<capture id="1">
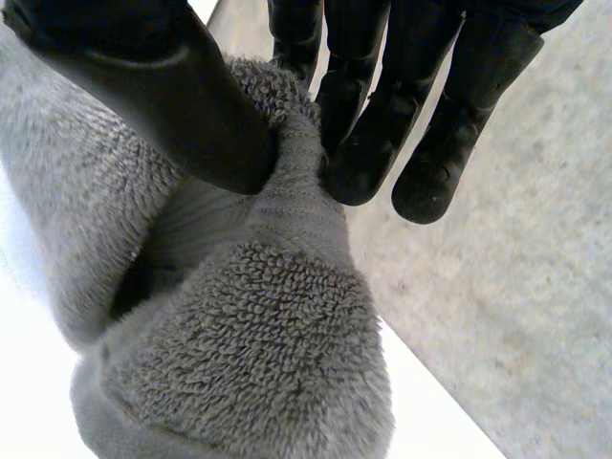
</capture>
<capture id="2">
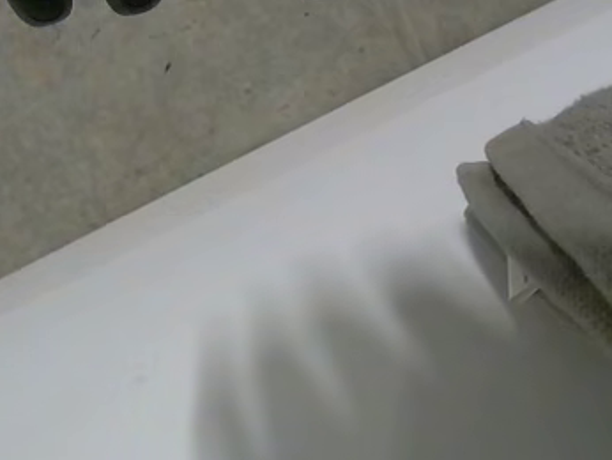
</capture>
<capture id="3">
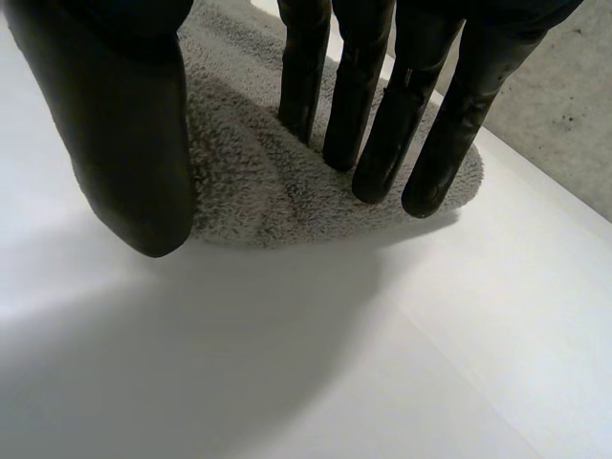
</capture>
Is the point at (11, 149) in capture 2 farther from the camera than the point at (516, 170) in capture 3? Yes
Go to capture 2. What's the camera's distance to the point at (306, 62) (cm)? 61.7
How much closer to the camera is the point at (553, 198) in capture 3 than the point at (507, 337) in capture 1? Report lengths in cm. 12.3
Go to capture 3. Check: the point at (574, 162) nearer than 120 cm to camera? Yes
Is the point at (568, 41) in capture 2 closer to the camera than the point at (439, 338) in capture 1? Yes
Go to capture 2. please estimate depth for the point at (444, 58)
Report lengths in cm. 60.4
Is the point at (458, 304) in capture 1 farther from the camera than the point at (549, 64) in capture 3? Yes
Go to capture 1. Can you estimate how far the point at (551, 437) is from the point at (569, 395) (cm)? 7.8
